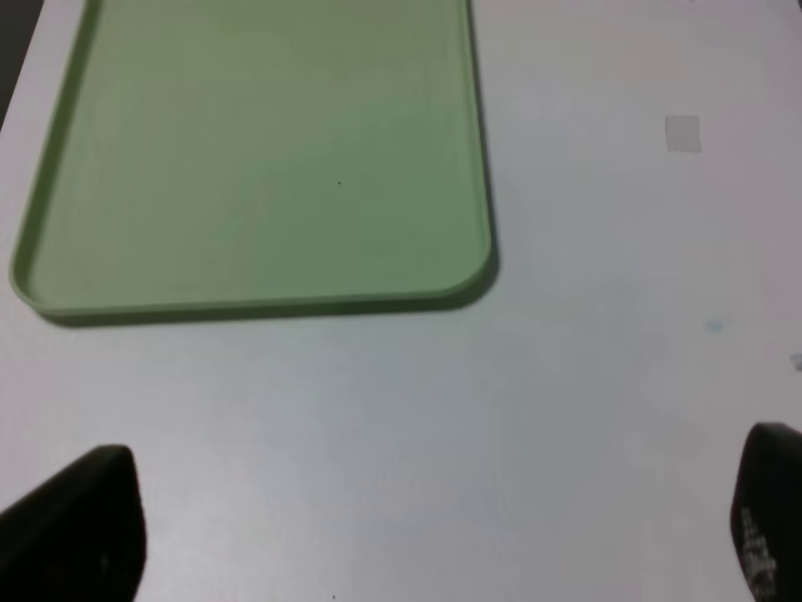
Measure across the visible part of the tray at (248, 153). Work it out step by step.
Real span ≈ 27.5 cm
Opposite edges: (41, 158), (483, 158)
Apparent span = 483 - 41 = 442 px
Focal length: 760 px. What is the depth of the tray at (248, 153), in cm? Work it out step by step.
Depth = focal length * real span / apparent span = 760 * 27.5 / 442 = 47.3 cm
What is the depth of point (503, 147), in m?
0.478
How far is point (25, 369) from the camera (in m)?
0.414
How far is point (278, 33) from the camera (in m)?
0.535
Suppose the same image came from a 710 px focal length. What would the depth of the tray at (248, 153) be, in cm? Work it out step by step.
Depth = focal length * real span / apparent span = 710 * 27.5 / 442 = 44.2 cm
